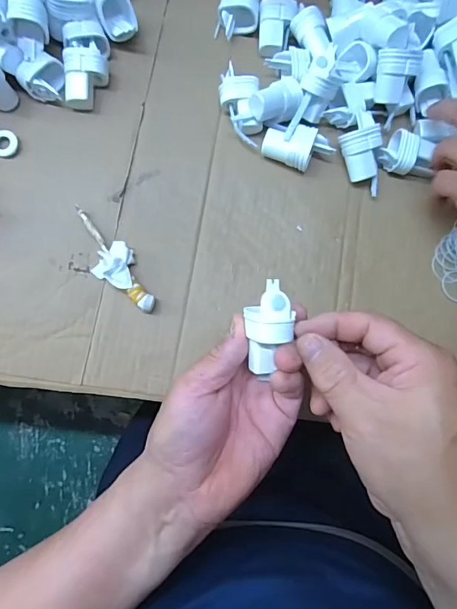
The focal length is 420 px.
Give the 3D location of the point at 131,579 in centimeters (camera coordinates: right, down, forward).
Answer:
(-6.3, 17.8, 28.2)

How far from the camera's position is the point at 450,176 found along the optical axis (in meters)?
0.32

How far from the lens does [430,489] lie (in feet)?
0.69

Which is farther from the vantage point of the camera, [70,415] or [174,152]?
[70,415]

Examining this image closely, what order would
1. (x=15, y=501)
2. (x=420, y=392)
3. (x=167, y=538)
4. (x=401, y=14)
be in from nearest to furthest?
(x=420, y=392)
(x=167, y=538)
(x=401, y=14)
(x=15, y=501)

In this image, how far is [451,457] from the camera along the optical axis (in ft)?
0.70

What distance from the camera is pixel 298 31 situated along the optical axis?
1.237ft

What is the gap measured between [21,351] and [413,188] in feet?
1.22

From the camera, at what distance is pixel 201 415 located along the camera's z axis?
27.0 cm

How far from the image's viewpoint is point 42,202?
367 mm

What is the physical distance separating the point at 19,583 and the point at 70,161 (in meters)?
0.32

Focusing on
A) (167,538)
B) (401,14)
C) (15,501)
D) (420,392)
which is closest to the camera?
(420,392)

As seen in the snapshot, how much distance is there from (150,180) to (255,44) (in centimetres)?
16.9

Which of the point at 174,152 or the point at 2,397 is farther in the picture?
the point at 2,397

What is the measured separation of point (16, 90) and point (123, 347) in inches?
9.51

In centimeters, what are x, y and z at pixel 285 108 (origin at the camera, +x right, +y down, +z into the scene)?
(5.0, -17.1, 35.9)

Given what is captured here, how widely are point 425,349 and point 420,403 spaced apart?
0.104 ft

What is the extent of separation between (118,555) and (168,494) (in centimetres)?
5.4

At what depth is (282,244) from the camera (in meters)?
0.38

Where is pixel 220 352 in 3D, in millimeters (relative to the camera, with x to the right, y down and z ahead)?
(-5, 32, 281)

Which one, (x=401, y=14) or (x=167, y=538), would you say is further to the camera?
(x=401, y=14)

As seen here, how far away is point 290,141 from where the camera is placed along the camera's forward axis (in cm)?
36.1

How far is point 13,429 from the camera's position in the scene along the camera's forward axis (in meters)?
1.03
